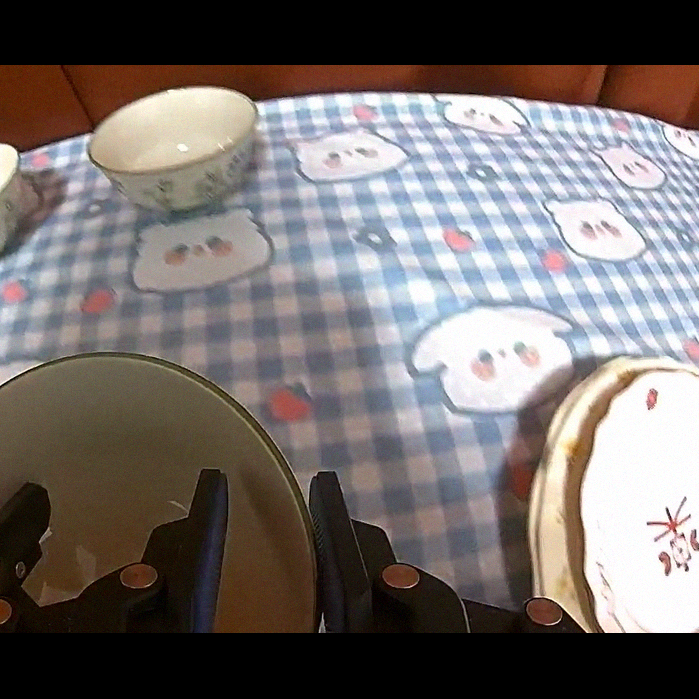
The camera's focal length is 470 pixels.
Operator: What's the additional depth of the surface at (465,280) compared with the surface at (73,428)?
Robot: ~19.9 centimeters
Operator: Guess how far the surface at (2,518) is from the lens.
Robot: ~9.9 centimeters
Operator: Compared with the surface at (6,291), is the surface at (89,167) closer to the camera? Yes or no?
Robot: no
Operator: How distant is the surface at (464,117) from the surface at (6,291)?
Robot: ~46.2 centimeters
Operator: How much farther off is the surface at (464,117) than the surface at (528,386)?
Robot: ~17.4 centimeters
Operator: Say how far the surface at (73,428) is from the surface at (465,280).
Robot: ~26.5 centimeters
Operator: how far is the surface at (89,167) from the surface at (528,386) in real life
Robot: ~41.4 centimeters
